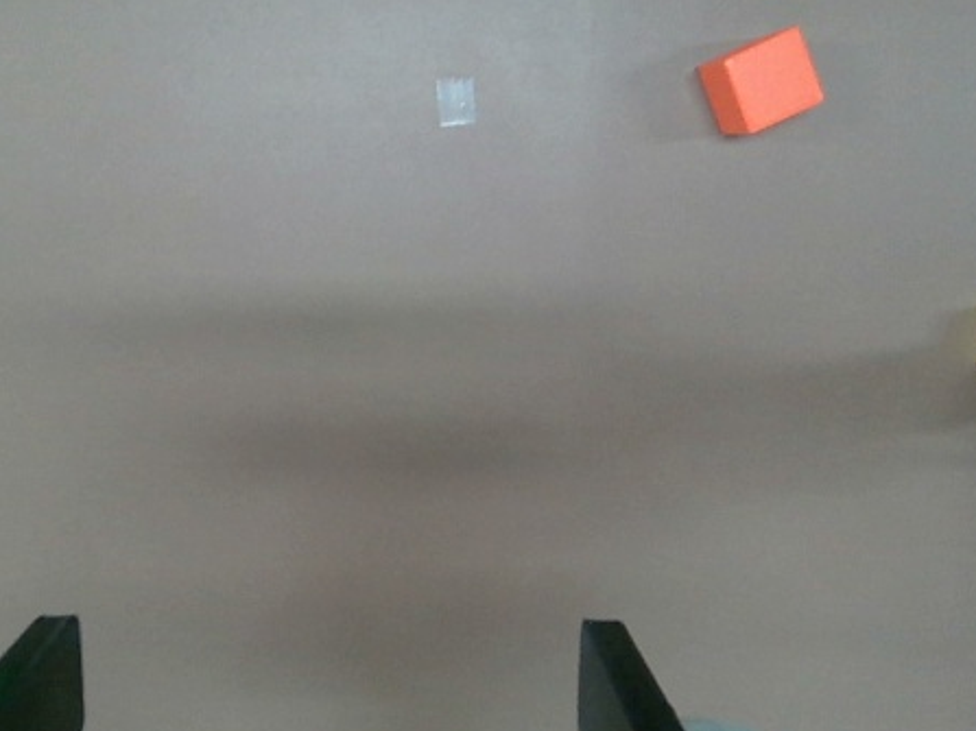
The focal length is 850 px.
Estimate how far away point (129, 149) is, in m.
0.574
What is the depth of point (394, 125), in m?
0.569
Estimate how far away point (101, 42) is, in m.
0.561
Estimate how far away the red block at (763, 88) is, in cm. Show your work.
True size: about 5.0 cm
Endpoints: (747, 46), (777, 121)
Size in pixels = sqrt((777 - 747)^2 + (121 - 46)^2) = 81 px
Depth = focal length * true size / size in pixels = 850 * 5.0 / 81 = 52.5 cm
